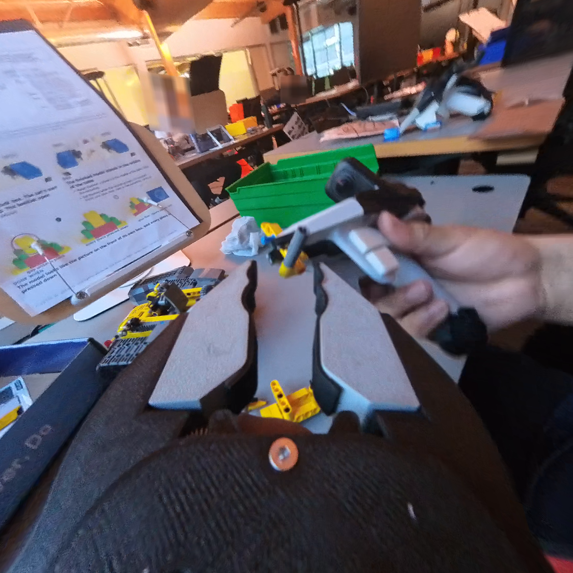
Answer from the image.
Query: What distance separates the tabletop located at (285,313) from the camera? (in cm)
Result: 33.0
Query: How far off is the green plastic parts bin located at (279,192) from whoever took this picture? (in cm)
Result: 48.3
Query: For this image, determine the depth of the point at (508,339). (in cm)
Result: 85.6
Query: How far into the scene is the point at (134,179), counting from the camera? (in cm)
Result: 42.4
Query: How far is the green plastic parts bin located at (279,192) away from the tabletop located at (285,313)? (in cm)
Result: 27.3
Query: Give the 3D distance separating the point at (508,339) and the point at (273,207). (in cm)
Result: 95.6
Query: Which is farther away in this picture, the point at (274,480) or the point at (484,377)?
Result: point at (484,377)
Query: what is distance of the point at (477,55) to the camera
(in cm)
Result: 205.2
